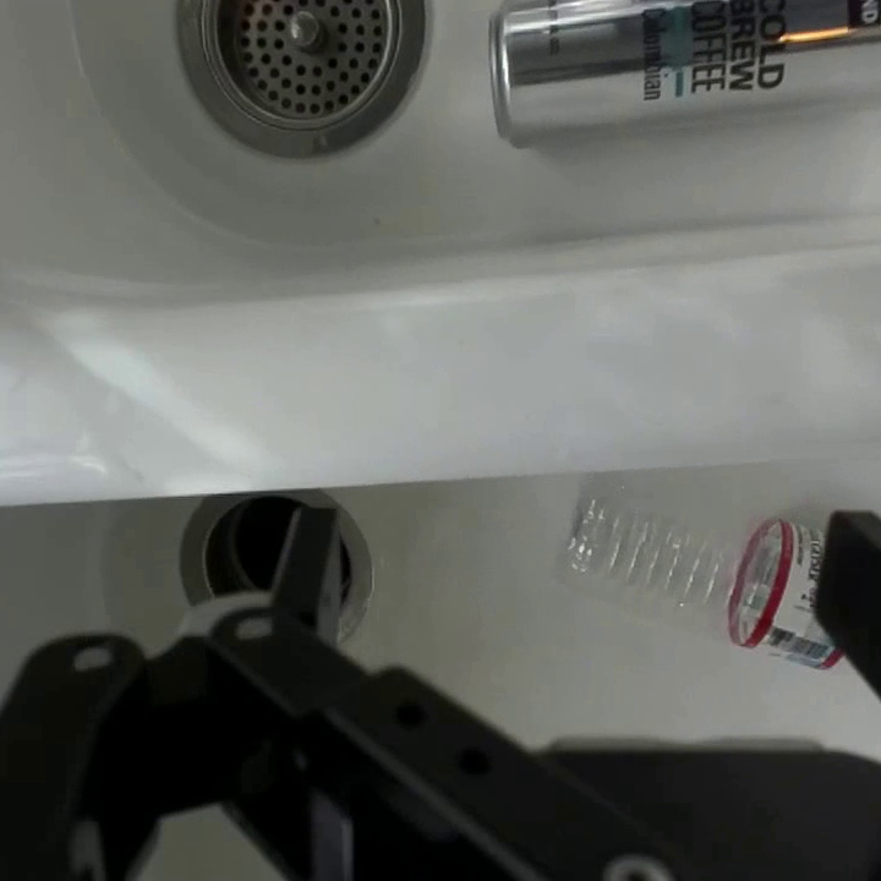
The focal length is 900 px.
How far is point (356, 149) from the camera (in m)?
0.406
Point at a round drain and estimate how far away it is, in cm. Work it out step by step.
Location: (304, 65)
Edges: (190, 78), (411, 78)
Apparent size = 411 - 190 = 221 px
Physical size ≈ 10.2 cm
Distance from the camera = focal length · physical size / apparent size = 900 · 10.2 / 221 = 41.5 cm
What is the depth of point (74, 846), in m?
0.080
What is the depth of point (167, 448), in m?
0.251
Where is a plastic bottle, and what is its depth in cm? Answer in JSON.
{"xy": [727, 585], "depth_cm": 47.5}
